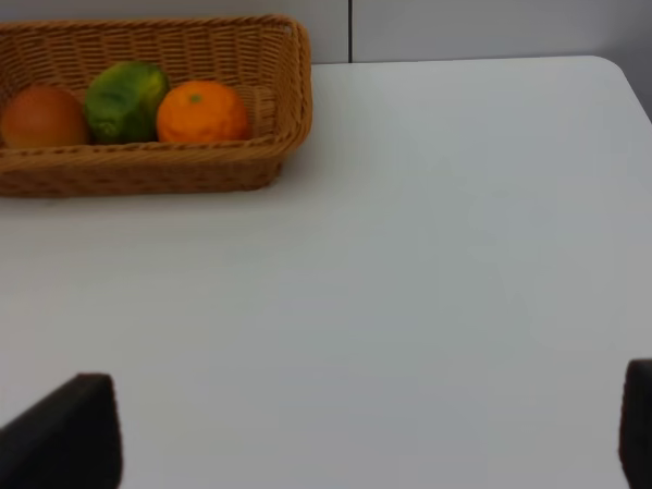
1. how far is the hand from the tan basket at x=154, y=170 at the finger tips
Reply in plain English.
Distance from the fingertips to the tan basket at x=154, y=170: 419 millimetres.
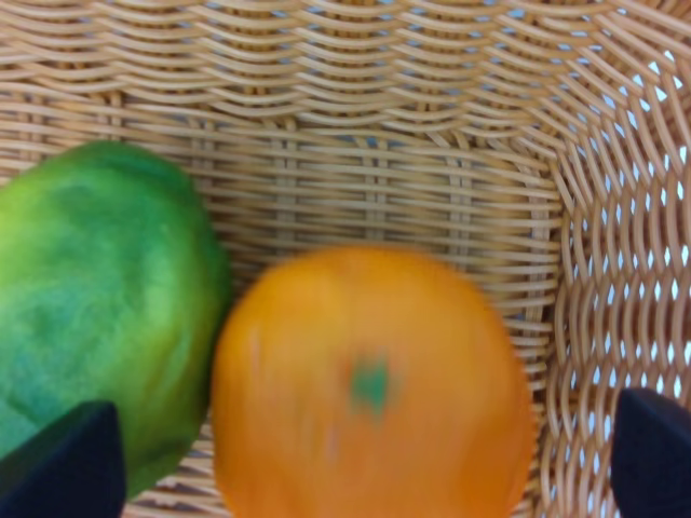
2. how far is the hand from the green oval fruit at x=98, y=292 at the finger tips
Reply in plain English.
Distance from the fingertips to the green oval fruit at x=98, y=292: 57 millimetres.
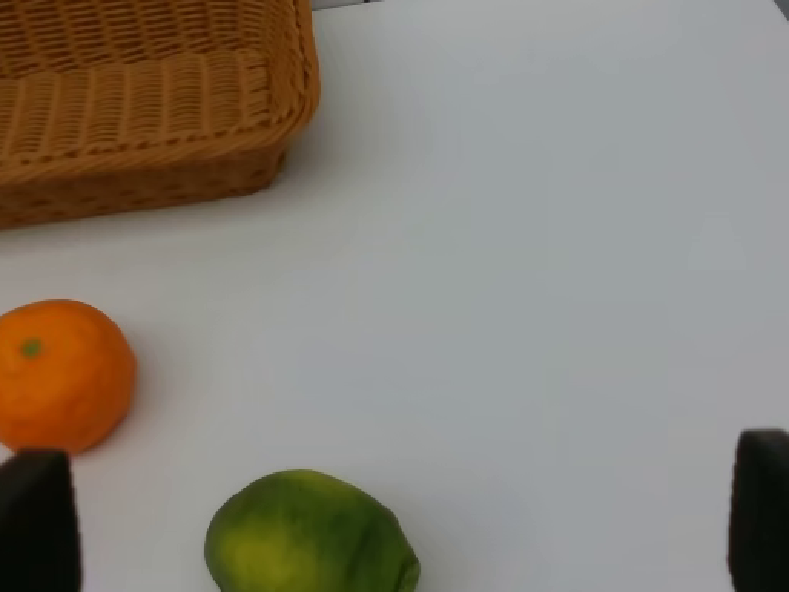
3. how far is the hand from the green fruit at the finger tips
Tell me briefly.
Distance from the fingertips to the green fruit: 224 millimetres.
